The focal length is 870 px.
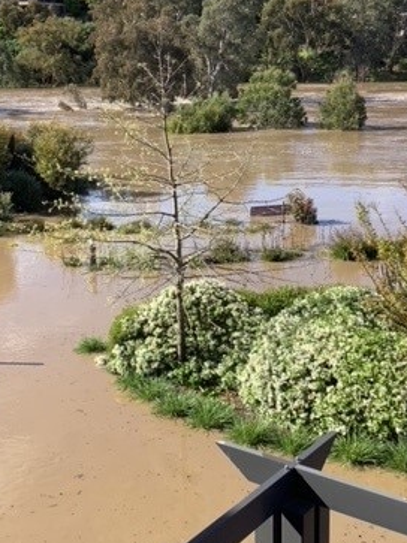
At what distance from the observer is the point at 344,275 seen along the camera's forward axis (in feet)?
59.7

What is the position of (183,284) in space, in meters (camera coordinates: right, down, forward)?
(-0.29, 0.19, 12.62)

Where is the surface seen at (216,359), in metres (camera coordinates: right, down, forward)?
(0.18, 1.24, 12.37)

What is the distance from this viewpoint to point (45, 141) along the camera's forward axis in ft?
86.8

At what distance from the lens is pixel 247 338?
12348 millimetres

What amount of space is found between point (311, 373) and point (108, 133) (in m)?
35.0

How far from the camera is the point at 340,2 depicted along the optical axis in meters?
71.5

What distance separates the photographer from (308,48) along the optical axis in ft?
230

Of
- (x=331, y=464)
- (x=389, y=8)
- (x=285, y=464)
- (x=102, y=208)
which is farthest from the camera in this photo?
(x=389, y=8)

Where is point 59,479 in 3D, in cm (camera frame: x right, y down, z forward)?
(-158, 227, 965)

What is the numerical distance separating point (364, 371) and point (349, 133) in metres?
35.1

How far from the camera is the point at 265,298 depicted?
13.9 metres

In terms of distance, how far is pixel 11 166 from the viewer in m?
27.2

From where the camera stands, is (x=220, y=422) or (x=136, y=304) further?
(x=136, y=304)

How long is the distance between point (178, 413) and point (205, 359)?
1427mm

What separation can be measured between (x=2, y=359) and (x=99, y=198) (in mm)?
14964

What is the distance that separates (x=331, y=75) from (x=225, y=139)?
31.5m

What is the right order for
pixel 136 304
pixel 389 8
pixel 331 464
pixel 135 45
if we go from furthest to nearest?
pixel 389 8 → pixel 135 45 → pixel 136 304 → pixel 331 464

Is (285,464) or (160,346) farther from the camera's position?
(160,346)

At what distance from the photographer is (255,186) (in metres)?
30.1

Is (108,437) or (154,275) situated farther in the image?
(154,275)

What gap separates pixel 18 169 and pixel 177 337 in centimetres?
1590

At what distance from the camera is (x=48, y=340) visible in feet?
46.9
